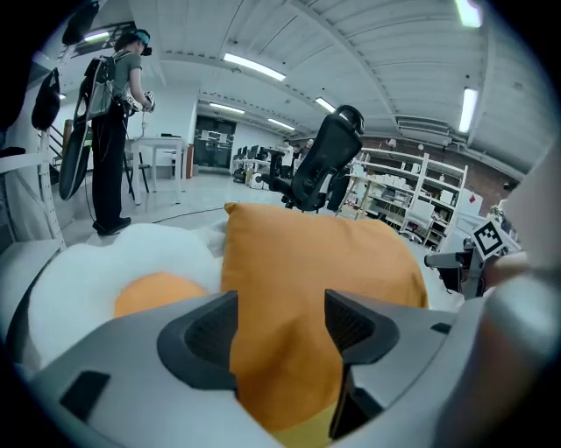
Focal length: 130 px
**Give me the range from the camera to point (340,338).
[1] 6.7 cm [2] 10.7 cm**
1

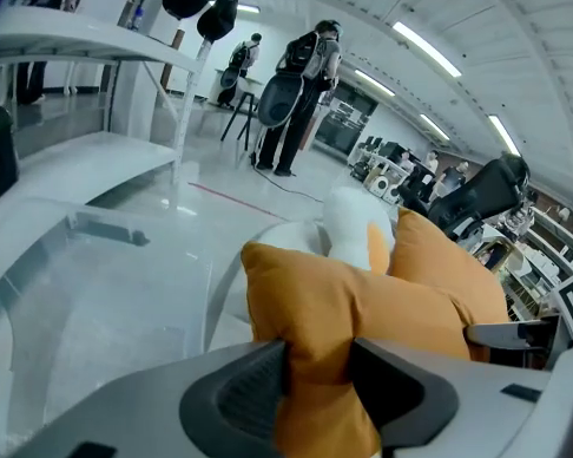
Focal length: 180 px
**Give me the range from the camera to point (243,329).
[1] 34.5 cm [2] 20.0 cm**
2

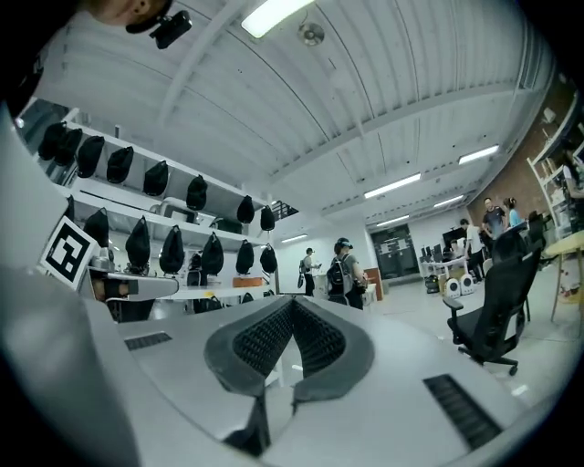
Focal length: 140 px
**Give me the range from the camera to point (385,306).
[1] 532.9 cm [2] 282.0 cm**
2

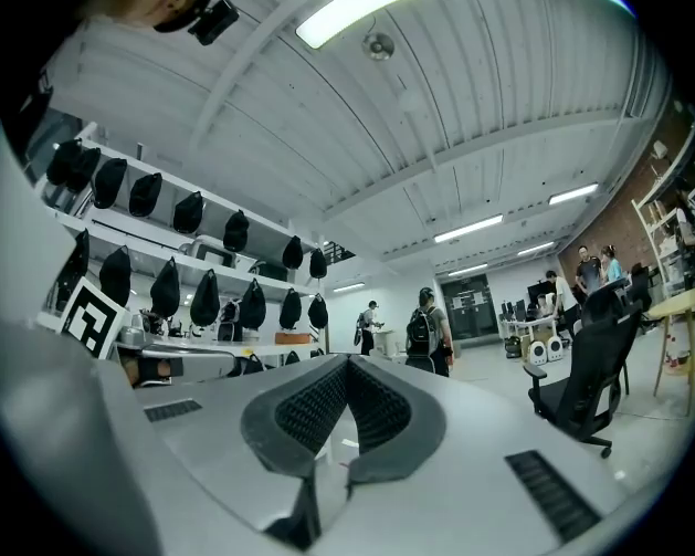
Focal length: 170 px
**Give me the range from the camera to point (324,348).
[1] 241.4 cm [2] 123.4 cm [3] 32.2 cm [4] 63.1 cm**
2

